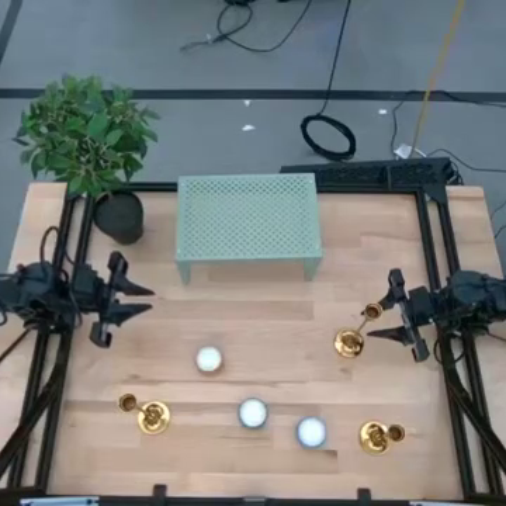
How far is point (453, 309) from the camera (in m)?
0.839
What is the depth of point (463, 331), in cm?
91.3
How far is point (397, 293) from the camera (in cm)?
87.3
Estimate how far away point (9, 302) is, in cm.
84.0
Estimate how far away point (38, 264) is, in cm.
78.6
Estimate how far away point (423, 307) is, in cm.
79.4
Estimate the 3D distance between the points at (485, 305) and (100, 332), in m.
0.694
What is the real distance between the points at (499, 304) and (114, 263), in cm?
72.3
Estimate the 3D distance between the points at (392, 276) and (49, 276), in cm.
63.7
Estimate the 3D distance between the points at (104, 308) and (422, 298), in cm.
57.6
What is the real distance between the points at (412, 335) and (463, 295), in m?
0.126
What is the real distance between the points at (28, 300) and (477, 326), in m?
0.870
